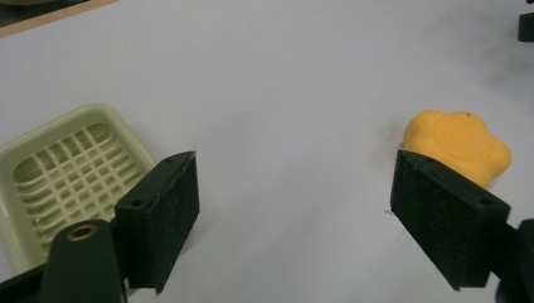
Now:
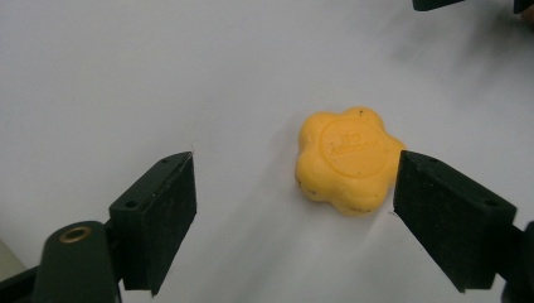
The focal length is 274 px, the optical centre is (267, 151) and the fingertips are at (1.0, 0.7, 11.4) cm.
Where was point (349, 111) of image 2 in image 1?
[457, 113]
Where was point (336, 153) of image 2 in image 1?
[448, 141]
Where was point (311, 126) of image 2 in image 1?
[424, 119]
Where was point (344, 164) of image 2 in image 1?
[455, 150]
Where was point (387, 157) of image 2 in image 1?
[492, 150]
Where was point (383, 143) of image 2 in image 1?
[488, 140]
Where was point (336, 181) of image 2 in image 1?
[449, 160]
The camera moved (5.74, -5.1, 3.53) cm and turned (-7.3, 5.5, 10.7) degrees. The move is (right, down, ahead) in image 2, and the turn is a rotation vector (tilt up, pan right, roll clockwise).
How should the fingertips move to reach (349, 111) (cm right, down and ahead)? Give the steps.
In image 1: (457, 113)
Lens distortion: small
Corrected for the turn = (457, 113) rotated by (7.3, -5.5, -10.7) degrees = (413, 48)
Disparity in x = 413 − 349 = 64 px
Pixels from centre = 413 − 267 = 146 px
Depth = (focal length × move right − pixels from centre × move ahead) / disparity = (274 × 5.74 − 146 × 3.53) / 64 = (1572.76 − 515.38) / 64 = 1057.38 / 64 = 16.5 cm
Right of the camera = (x − centre x) × depth / focal length = (349 − 267) × 16.5 / 274 = 4.9 cm
Down from the camera = (y − centre y) × depth / focal length = (111 − 151) × 16.5 / 274 = -2.4 cm
Offset = (right, down, depth) − fingertips = (4.9, -2.4, 16.5) − (1.0, 0.7, 11.4) = (3.9, -3.1, 5.1) cm
Between the fingers? no
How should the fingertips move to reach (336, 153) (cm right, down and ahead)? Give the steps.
In image 1: (448, 141)
Lens distortion: small
Corrected for the turn = (448, 141) rotated by (7.3, -5.5, -10.7) degrees = (408, 77)
Disparity in y = 77 − 153 = -76 px
Pixels from centre = 77 − 151 = -74 px
Depth = (focal length × move down − pixels from centre × move ahead) / disparity = (274 × (-5.1) − (-74) × 3.53) / (-76) = (-1397.4 − (-261.22)) / (-76) = -1136.18 / (-76) = 14.9 cm
Right of the camera = (x − centre x) × depth / focal length = (336 − 267) × 14.9 / 274 = 3.8 cm
Down from the camera = (y − centre y) × depth / focal length = (153 − 151) × 14.9 / 274 = 0.1 cm
Offset = (right, down, depth) − fingertips = (3.8, 0.1, 14.9) − (1.0, 0.7, 11.4) = (2.8, -0.6, 3.5) cm
Between the fingers? no
